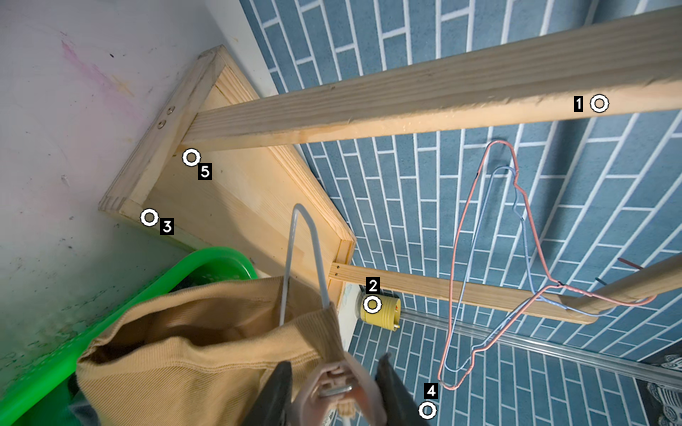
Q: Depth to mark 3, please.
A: 255 millimetres
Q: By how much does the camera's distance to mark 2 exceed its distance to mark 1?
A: 799 millimetres
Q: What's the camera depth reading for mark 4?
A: 790 millimetres
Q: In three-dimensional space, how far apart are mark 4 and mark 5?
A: 948 millimetres
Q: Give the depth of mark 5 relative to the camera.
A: 336 millimetres
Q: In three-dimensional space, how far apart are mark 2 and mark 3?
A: 794 millimetres
